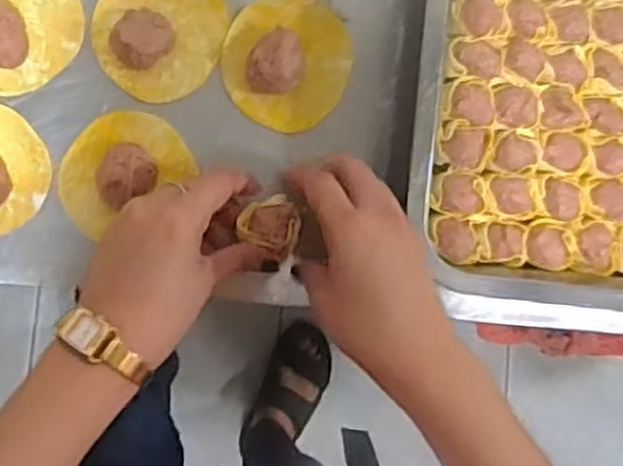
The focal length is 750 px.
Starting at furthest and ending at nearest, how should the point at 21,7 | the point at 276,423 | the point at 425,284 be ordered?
the point at 276,423 → the point at 21,7 → the point at 425,284

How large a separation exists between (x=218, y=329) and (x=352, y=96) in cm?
84.2

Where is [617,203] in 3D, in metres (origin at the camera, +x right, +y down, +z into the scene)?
(0.184, -0.020, 0.469)

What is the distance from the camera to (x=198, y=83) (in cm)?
45.7

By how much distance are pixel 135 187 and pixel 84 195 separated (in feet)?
0.13

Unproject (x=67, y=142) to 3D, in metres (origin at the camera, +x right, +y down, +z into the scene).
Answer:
(-0.149, -0.055, 0.449)

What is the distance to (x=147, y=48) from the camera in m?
0.44

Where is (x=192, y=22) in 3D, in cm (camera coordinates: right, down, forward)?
(-7.5, -13.1, 45.4)

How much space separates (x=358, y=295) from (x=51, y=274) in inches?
7.69

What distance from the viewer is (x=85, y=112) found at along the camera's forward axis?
0.45 metres

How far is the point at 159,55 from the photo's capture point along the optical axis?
442 mm

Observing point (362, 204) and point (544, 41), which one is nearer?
point (362, 204)

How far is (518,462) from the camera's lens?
0.36 metres

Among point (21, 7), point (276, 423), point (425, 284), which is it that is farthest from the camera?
point (276, 423)

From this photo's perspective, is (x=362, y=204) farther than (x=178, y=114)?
No

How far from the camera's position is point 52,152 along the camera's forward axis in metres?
0.45

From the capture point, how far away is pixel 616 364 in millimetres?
1333

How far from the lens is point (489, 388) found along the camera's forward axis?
0.38m

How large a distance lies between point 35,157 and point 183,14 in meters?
0.13

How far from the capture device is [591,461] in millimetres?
1375

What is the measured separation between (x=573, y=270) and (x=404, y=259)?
144mm

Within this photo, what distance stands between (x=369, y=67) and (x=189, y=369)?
2.834ft

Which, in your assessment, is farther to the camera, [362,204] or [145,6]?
[145,6]
